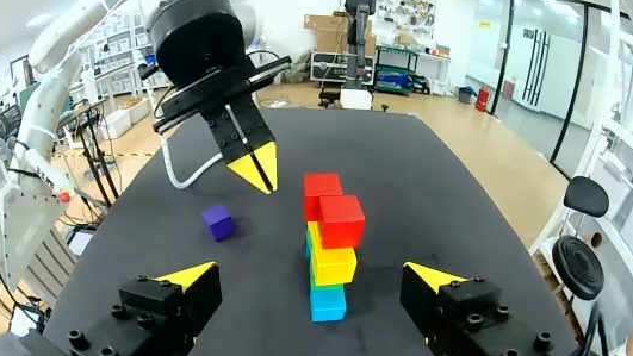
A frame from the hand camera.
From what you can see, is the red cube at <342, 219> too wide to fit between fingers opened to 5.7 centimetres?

No

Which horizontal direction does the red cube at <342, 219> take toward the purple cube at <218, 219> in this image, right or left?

Left

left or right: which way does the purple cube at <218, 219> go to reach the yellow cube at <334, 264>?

Right

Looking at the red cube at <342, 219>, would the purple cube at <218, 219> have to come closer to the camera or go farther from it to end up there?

Closer

